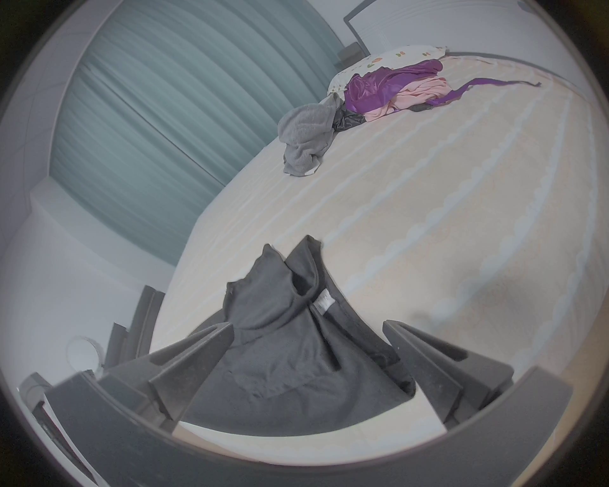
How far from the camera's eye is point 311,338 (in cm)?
15.4

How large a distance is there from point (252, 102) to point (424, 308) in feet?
5.374

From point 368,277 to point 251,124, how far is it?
5.155 feet

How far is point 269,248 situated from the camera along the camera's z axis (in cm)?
29.7

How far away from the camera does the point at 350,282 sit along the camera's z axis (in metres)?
0.174

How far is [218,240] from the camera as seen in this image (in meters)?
0.546

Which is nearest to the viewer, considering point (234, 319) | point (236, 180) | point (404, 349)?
point (404, 349)

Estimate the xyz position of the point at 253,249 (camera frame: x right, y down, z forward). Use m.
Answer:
(-0.110, 0.012, 0.348)

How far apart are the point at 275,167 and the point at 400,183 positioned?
0.488 metres

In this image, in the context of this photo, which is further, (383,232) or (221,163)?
(221,163)

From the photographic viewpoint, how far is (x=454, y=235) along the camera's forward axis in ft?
0.409

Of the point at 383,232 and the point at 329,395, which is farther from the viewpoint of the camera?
the point at 383,232

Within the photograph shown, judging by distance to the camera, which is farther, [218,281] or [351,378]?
[218,281]

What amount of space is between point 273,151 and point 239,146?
77.8cm

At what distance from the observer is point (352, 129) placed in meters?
0.373

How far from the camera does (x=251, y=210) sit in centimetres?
48.0

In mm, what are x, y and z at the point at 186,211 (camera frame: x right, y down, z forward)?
(-1329, -366, 1597)

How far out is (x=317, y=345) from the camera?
0.482 ft

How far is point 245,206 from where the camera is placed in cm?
54.5

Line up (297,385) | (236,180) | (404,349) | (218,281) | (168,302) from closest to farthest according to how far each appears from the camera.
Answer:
(404,349) < (297,385) < (218,281) < (168,302) < (236,180)

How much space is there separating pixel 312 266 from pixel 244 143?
1535 mm

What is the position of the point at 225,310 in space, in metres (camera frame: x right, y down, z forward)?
(-0.143, 0.122, 0.271)

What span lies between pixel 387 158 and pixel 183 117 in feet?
5.538
